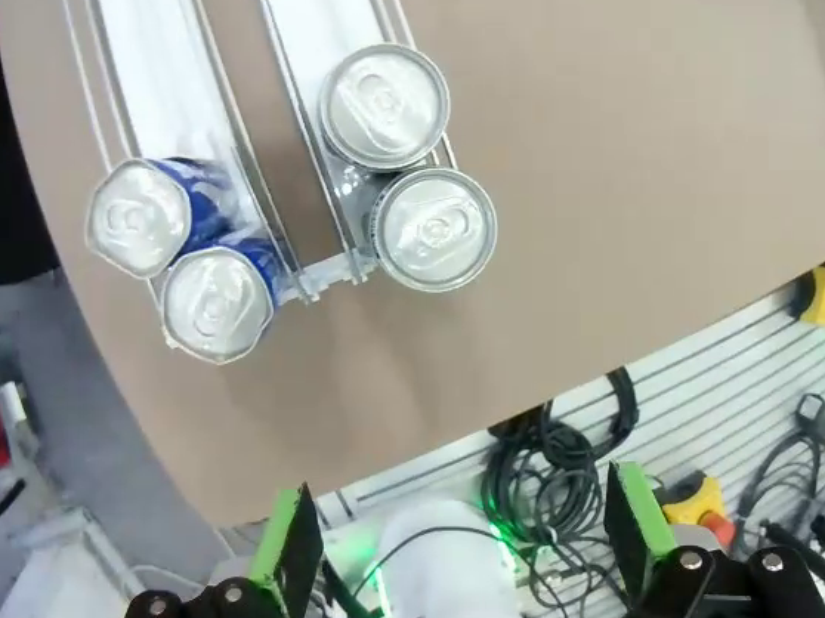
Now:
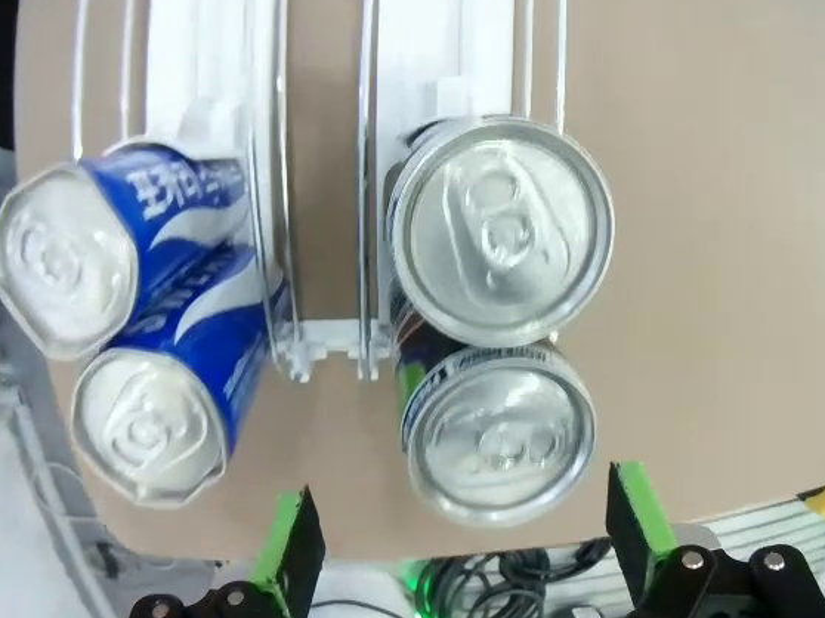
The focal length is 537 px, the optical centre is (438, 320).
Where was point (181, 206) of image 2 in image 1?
[199, 179]
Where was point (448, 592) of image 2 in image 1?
[509, 495]
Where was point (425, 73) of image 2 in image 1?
[326, 66]
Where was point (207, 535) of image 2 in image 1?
[285, 483]
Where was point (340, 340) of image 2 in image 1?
[335, 271]
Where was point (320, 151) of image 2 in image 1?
[274, 143]
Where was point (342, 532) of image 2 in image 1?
[391, 437]
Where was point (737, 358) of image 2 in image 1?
[645, 187]
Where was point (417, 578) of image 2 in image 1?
[480, 493]
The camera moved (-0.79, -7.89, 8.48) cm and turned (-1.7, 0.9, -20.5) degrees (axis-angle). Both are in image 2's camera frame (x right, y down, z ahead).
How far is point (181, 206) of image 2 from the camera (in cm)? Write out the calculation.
In image 1: (199, 179)
Lens distortion: too large to triangulate
Depth ≈ 15.6 cm
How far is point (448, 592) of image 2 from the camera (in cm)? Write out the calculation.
In image 1: (509, 495)
Lens distortion: too large to triangulate
Depth ≈ 48.9 cm
